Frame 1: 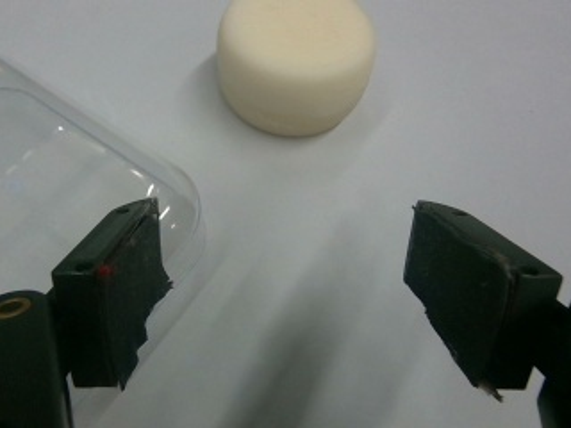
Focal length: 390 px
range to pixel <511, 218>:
6.5 in
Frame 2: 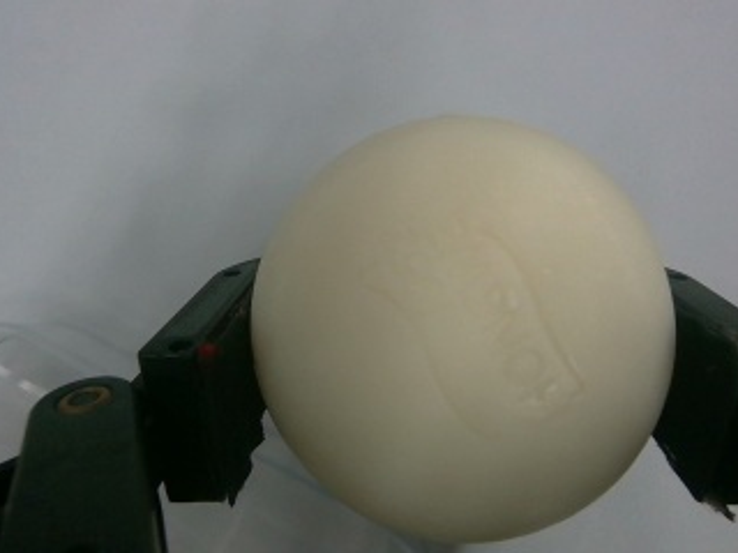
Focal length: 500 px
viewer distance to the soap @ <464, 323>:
2.7 in
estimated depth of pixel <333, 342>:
2.8 in
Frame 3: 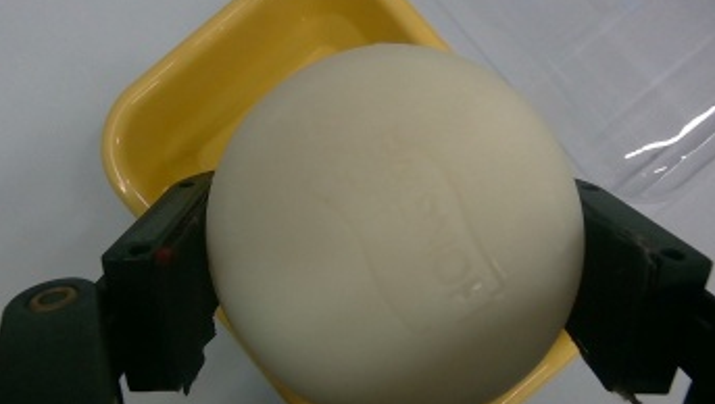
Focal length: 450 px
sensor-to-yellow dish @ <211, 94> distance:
5.5 in
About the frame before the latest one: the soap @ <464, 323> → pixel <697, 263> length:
3.9 in
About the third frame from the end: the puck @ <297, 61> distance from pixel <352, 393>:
4.6 in
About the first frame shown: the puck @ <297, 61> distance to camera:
5.6 in
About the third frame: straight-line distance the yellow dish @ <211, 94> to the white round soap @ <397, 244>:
3.8 in
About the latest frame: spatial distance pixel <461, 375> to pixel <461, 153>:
1.4 in
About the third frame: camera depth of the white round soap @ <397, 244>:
2.8 in
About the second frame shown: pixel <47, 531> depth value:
1.9 in
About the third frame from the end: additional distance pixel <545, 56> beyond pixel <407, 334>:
3.0 in
